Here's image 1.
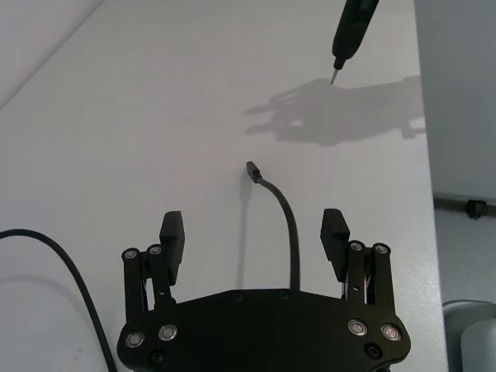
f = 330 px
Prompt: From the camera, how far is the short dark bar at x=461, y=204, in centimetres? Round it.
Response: 93 centimetres

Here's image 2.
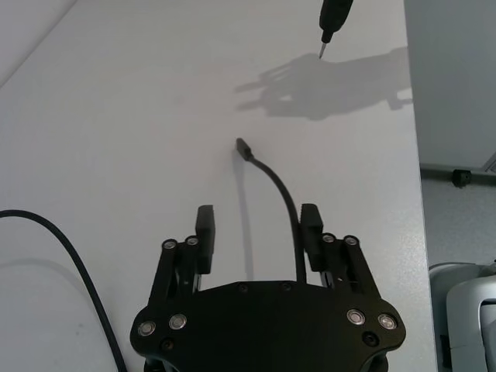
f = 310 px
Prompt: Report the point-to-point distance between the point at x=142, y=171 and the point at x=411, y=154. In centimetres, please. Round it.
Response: 22 centimetres

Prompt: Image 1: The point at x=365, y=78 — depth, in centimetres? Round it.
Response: 32 centimetres

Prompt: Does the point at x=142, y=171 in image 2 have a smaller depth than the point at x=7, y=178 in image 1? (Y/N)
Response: Y

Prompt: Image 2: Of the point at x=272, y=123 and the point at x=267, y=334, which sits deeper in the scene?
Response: the point at x=272, y=123

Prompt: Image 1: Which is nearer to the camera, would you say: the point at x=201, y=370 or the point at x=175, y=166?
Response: the point at x=201, y=370

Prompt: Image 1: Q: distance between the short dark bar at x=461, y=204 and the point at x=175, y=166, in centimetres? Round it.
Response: 93 centimetres

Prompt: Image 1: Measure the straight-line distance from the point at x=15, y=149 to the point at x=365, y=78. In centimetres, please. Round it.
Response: 36 centimetres

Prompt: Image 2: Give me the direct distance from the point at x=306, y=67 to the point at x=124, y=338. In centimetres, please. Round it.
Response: 28 centimetres

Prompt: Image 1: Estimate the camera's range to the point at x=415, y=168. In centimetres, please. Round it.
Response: 26 centimetres

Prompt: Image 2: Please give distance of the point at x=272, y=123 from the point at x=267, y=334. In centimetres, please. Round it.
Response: 20 centimetres

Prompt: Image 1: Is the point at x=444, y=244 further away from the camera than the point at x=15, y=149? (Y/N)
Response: Y

